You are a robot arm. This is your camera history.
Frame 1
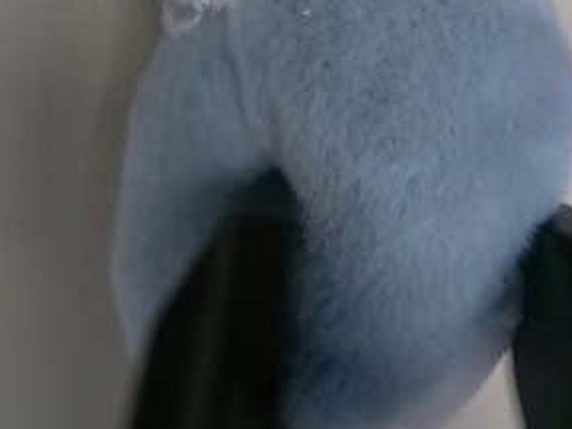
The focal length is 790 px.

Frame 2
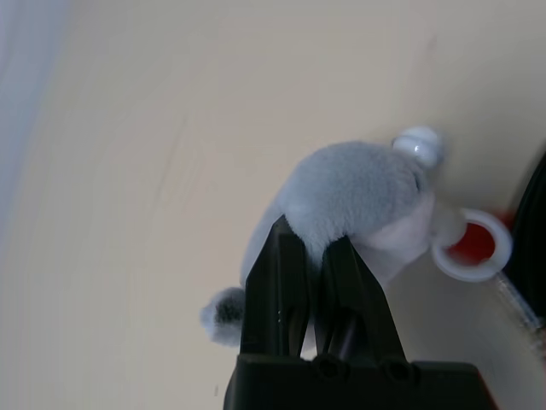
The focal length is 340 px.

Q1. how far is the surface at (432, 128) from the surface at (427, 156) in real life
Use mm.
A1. about 16 mm

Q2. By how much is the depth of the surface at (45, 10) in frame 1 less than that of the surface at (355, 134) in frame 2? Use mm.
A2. 36 mm

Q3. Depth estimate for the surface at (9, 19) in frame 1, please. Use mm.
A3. about 178 mm

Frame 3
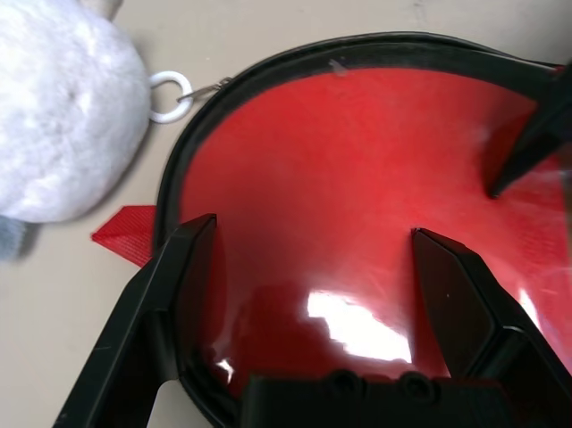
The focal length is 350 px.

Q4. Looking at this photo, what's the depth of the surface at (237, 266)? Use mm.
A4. about 143 mm

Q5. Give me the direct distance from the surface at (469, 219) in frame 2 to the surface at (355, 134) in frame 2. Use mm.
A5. about 84 mm

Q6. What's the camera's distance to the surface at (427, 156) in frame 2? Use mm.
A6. about 180 mm

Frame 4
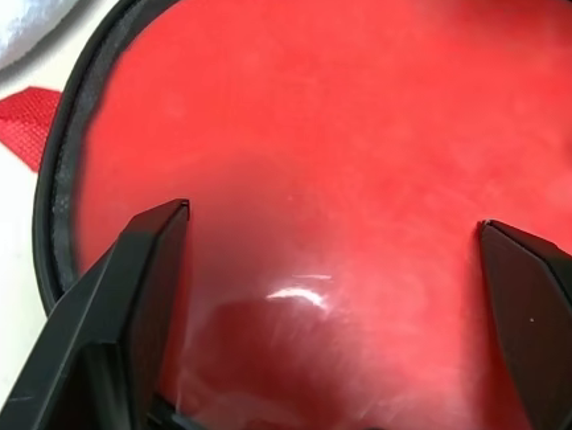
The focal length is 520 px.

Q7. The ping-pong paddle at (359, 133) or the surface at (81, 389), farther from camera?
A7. the ping-pong paddle at (359, 133)

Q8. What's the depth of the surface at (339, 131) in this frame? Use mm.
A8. about 151 mm

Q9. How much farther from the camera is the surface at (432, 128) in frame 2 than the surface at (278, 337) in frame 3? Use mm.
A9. 50 mm

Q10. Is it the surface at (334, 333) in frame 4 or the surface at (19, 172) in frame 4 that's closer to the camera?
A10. the surface at (334, 333) in frame 4

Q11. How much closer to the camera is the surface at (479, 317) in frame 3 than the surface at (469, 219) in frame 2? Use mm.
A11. 76 mm

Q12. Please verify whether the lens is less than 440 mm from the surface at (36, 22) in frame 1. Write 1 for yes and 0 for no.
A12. 1

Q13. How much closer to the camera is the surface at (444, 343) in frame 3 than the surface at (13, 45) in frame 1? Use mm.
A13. 74 mm

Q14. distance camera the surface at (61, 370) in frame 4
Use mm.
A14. about 75 mm

